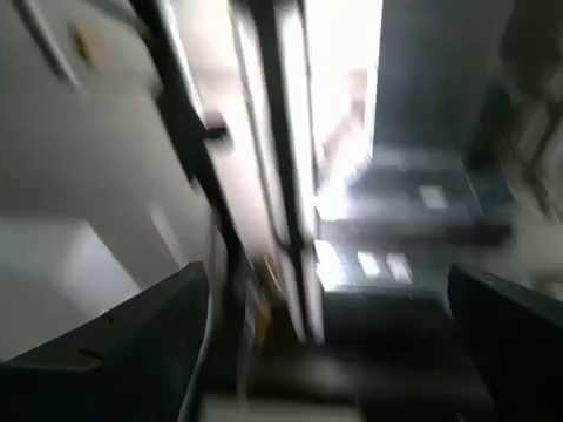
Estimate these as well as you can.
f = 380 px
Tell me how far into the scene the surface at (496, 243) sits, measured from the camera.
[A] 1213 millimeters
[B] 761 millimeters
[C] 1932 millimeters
C
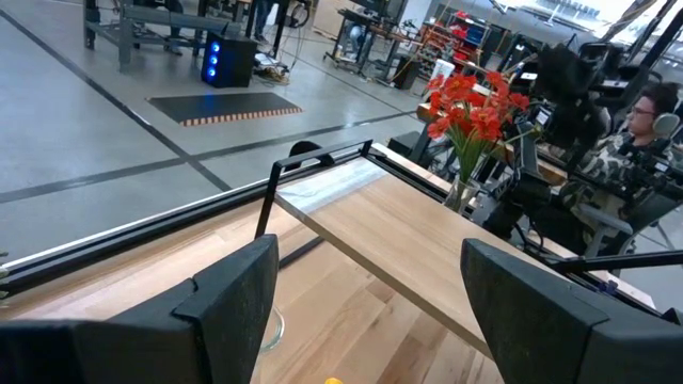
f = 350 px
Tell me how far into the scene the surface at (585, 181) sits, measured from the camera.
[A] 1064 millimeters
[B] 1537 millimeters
B
